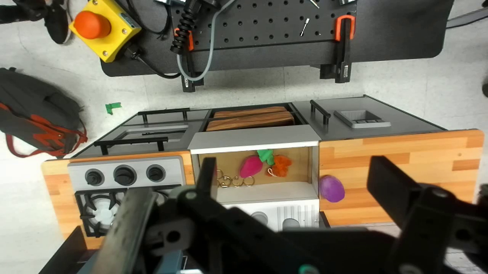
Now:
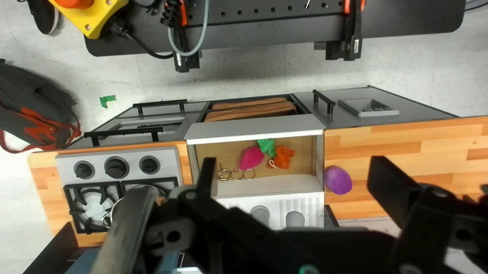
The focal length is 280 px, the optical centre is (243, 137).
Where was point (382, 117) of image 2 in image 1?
[374, 129]
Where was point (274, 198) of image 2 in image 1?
[272, 204]
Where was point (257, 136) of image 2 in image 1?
[256, 147]
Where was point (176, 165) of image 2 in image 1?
[180, 173]
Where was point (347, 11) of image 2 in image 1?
[338, 39]
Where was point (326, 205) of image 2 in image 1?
[321, 212]
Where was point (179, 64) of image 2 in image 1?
[186, 86]
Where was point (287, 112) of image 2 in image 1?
[285, 122]
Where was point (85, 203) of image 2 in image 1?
[95, 208]
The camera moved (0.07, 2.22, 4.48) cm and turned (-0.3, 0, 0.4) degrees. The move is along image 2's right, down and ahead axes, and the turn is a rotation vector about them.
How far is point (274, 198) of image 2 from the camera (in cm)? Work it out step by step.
Match in image 1: (272, 204)
Lens distortion: small
Corrected for the turn = (272, 204) rotated by (0.3, 0, -0.4) degrees = (272, 202)
Shift in y = 202 - 198 = 4 px, too small to triangulate
Depth ≈ 69.6 cm
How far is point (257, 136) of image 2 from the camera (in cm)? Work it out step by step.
Match in image 1: (256, 147)
Lens distortion: small
Corrected for the turn = (256, 147) rotated by (0.3, 0, -0.4) degrees = (256, 145)
Shift in y = 145 - 136 = 9 px, too small to triangulate
Depth ≈ 66.1 cm
